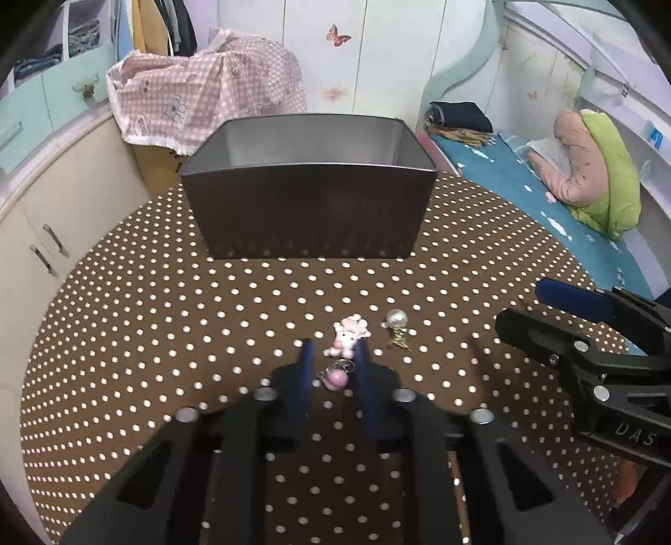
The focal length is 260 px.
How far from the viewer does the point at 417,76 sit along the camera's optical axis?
3.446ft

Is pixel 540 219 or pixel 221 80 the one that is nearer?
pixel 221 80

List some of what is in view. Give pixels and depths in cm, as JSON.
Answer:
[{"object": "dark open box", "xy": [308, 209], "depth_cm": 14.0}, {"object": "pearl brooch", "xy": [396, 319], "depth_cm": 13.7}, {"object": "pink pig charm", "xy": [345, 335], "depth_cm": 13.4}, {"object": "brown dotted tablecloth", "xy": [167, 315], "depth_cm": 13.9}, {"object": "pink bead", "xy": [336, 379], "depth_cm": 11.5}]

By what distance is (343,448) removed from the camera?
0.103m

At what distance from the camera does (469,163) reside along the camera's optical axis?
93.4 centimetres

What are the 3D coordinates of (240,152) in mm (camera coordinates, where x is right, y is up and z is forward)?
(-83, 110, 193)

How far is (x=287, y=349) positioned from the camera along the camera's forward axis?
0.435 ft

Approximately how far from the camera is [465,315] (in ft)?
0.490

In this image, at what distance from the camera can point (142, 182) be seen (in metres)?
0.755

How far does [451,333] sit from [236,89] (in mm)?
789

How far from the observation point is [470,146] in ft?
3.481

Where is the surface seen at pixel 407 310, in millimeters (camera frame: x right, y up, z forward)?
(42, -18, 150)

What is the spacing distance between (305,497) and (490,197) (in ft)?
1.007

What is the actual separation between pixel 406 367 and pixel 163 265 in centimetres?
17.9

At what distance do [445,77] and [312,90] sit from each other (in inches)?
29.51

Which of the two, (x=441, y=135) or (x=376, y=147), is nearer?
(x=376, y=147)

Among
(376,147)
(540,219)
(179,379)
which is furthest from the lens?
(540,219)

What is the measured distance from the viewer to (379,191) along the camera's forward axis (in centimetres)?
13.1
